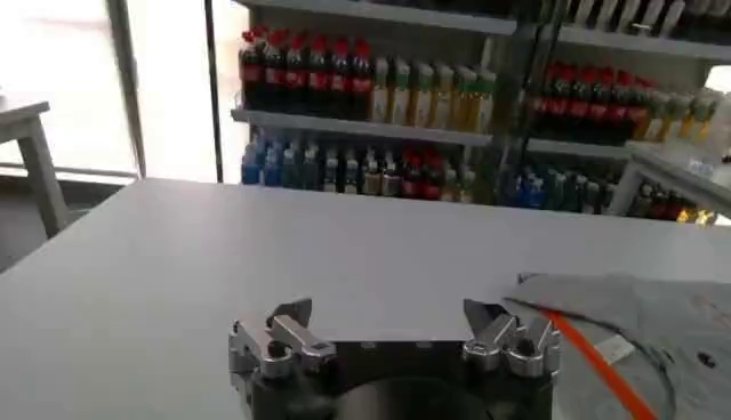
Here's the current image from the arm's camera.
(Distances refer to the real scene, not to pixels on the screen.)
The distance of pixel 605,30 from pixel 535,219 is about 1.03 m.
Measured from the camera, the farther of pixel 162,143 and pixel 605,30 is pixel 162,143.
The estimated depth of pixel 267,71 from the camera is 1.21 m.
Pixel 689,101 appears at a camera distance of 1.30 m.
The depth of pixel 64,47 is 1.76 m.
